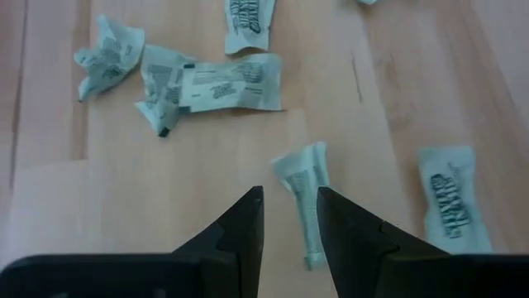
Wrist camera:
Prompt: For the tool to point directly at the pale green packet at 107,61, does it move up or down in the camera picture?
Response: up

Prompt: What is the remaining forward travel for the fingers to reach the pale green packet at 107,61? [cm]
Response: 7.4 cm

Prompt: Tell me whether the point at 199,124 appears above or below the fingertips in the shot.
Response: above

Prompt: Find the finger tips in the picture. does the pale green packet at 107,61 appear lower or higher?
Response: higher

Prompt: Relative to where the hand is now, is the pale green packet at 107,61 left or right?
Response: left

